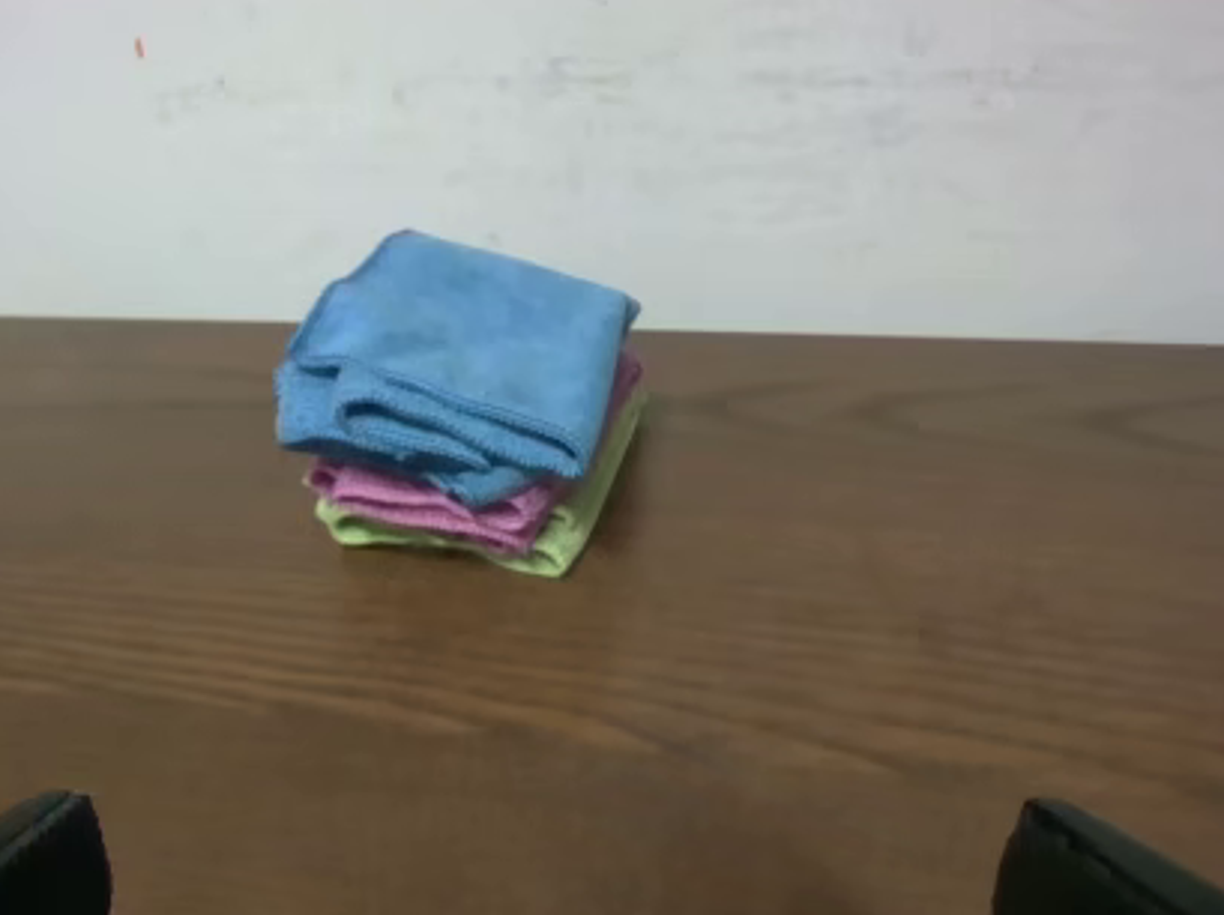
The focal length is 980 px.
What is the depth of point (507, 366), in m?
0.390
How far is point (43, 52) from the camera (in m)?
0.655
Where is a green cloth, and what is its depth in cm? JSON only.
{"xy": [360, 530], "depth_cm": 42.6}
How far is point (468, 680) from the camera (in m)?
0.356
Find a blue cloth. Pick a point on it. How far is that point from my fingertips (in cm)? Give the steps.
Where the fingertips would meet: pixel (532, 844), depth ≈ 9.5 cm
Blue cloth: pixel (447, 375), depth ≈ 37.6 cm
Ahead = object depth - fingertip depth = 37.6 - 9.5 = 28.1 cm
Right of the fingertips ≈ -3.6 cm
Down from the fingertips ≈ -8.2 cm
Distance = √(ahead² + right² + down²) = √(28.1² + (-3.6)² + (-8.2)²) = 29.5 cm
